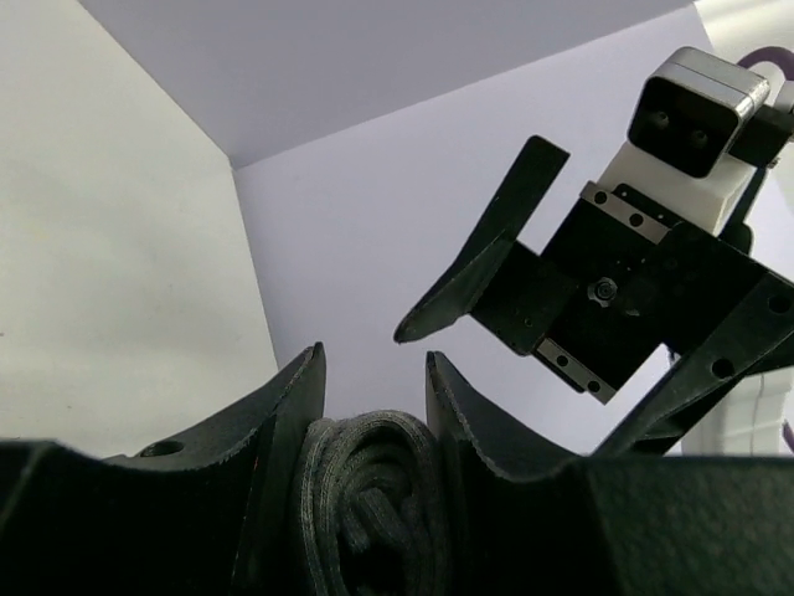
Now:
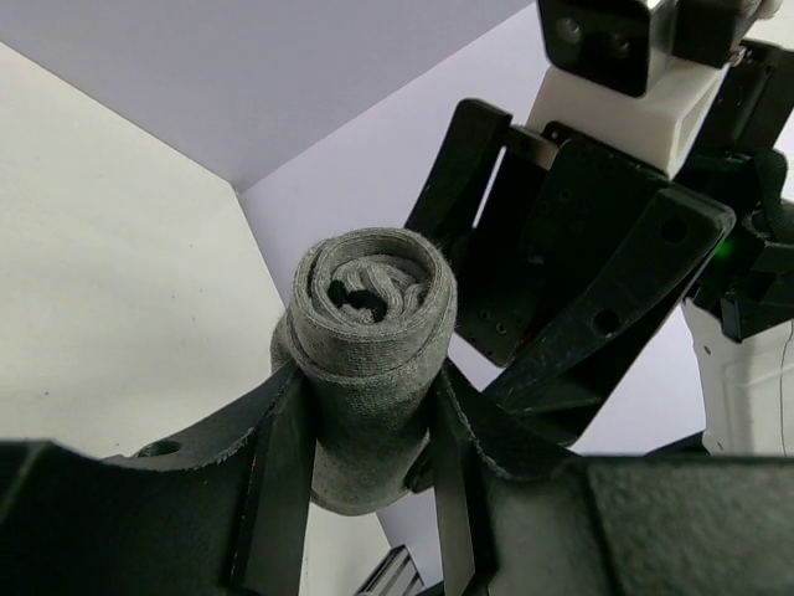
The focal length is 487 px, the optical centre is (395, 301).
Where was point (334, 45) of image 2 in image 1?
[369, 40]
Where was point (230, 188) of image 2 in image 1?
[227, 161]
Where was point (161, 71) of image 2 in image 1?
[188, 22]
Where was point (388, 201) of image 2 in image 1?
[388, 209]
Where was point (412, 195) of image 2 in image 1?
[414, 208]
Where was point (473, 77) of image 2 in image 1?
[495, 105]
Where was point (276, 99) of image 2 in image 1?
[297, 81]
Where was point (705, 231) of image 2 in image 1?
moved
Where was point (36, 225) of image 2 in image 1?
[24, 147]
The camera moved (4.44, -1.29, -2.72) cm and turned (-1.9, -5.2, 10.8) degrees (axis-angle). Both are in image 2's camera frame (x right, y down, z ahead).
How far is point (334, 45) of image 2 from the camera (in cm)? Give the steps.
Match in image 1: (369, 40)
Lens distortion: small
With the camera's turn undone = (369, 40) rotated by (1.9, 5.2, -10.8) degrees = (362, 26)
Shift in x = 362 - 334 = 28 px
Pixels from centre = 362 - 395 = -33 px
Depth = (focal length * move right - pixels from centre * move ahead) / shift = (487 * 4.44 - (-33) * (-2.72)) / 28 = (2162.28 - 89.76) / 28 = 2072.52 / 28 = 74.0 cm
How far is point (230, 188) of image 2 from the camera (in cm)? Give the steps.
Match in image 1: (227, 161)
Lens distortion: small
With the camera's turn undone = (227, 161) rotated by (1.9, 5.2, -10.8) degrees = (250, 177)
Shift in x = 250 - 230 = 20 px
Pixels from centre = 250 - 395 = -145 px
Depth = (focal length * move right - pixels from centre * move ahead) / shift = (487 * 4.44 - (-145) * (-2.72)) / 20 = (2162.28 - 394.4) / 20 = 1767.88 / 20 = 88.4 cm
